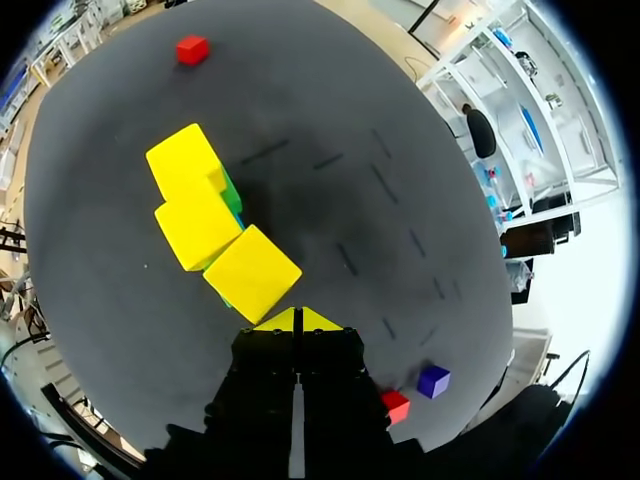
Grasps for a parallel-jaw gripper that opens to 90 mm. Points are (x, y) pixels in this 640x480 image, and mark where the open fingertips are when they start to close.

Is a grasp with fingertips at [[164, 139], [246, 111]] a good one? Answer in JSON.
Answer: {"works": false, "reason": "misses"}

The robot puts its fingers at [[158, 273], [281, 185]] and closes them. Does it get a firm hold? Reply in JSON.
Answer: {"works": true}

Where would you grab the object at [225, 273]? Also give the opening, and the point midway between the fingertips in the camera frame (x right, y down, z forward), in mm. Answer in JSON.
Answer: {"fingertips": [[173, 260], [263, 199]], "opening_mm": 62, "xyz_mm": [-48, -2, 109]}

